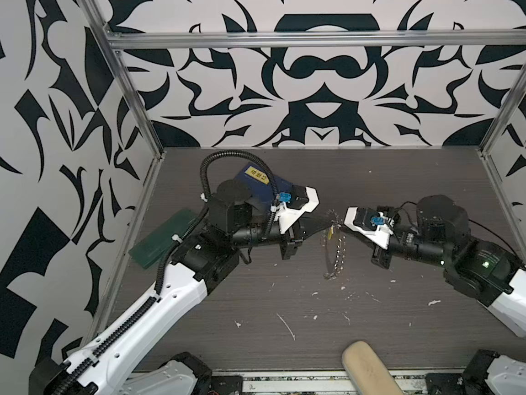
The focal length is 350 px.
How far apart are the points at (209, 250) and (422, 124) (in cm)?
92.3
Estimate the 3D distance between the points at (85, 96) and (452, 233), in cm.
91.4
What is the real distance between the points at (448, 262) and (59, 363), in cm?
52.4
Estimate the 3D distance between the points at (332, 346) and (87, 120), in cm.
82.8
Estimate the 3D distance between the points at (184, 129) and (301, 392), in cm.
89.5
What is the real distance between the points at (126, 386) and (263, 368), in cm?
34.4
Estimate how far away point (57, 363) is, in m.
0.404
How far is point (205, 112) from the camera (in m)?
1.143
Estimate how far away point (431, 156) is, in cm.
125.9
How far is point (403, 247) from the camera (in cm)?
57.0
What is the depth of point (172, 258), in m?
0.525
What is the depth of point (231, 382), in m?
0.764
